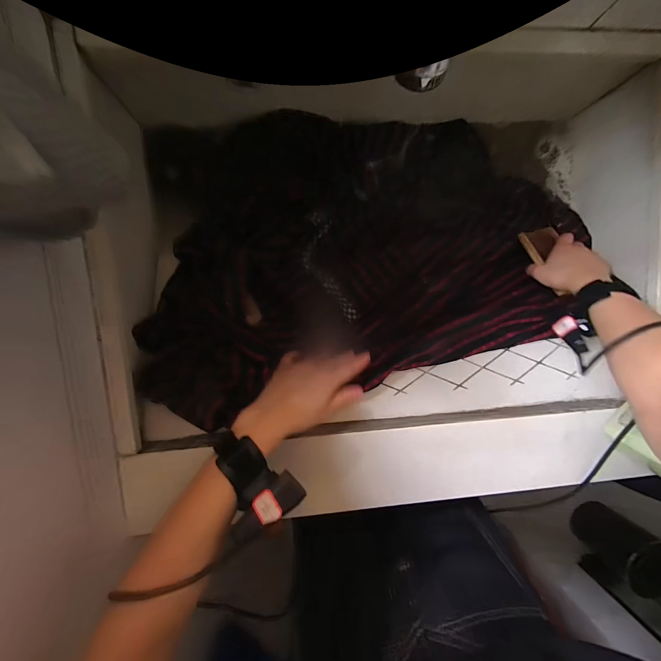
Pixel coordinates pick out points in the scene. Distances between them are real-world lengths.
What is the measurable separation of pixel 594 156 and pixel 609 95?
0.254ft

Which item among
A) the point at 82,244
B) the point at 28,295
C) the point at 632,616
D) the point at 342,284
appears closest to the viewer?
the point at 28,295

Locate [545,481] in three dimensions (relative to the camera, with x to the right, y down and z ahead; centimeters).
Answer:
(30.0, 20.9, 39.9)

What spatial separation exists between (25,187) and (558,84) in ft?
2.423

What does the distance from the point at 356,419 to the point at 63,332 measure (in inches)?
13.51

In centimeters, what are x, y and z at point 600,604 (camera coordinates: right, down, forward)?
(101.2, 102.5, 106.9)

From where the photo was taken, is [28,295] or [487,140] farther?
[487,140]

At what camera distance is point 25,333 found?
0.818ft

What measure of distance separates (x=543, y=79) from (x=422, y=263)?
403 mm

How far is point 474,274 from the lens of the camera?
0.479 metres

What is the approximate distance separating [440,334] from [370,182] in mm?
282

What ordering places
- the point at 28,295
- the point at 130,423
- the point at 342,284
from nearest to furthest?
the point at 28,295
the point at 130,423
the point at 342,284

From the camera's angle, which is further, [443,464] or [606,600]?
[606,600]

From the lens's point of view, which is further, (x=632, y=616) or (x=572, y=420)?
(x=632, y=616)

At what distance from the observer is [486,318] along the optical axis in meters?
0.440

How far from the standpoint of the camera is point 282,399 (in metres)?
0.308

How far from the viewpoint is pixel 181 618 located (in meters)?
0.217

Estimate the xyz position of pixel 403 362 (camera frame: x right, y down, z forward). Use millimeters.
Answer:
(105, 45, 409)

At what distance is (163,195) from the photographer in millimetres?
466

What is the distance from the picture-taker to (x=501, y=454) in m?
0.389

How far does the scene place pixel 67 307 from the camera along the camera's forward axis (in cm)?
29.0

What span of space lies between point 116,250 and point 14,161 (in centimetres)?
26.5

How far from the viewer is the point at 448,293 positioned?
462 millimetres
